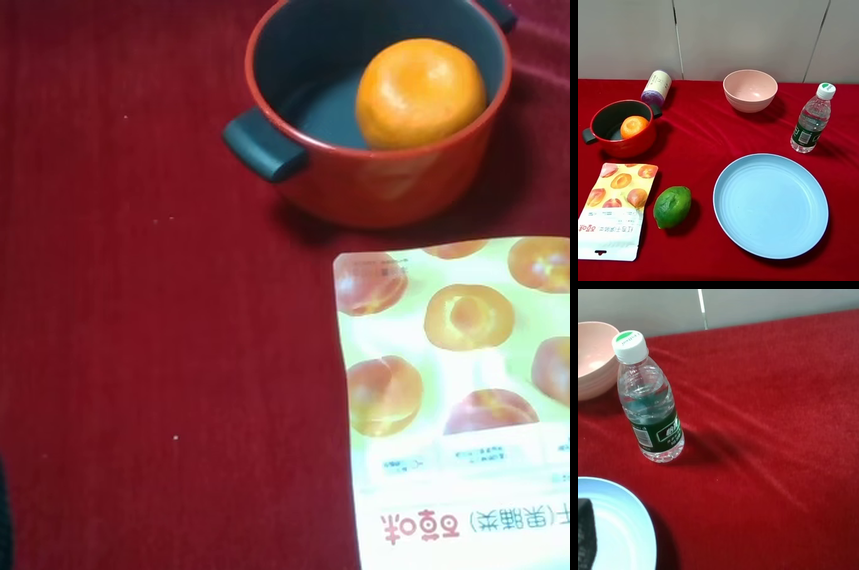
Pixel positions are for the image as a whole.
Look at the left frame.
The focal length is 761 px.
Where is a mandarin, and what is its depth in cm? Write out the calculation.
Location: (419, 92)
Opposite edges: (355, 108), (480, 76)
Size in the image = sqrt((480 - 355)^2 + (108 - 76)^2) = 129 px
True size ≈ 7.1 cm
Depth = focal length * true size / size in the image = 761 * 7.1 / 129 = 41.9 cm
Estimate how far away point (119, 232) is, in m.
0.45
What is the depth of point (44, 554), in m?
0.35
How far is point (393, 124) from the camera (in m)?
0.42
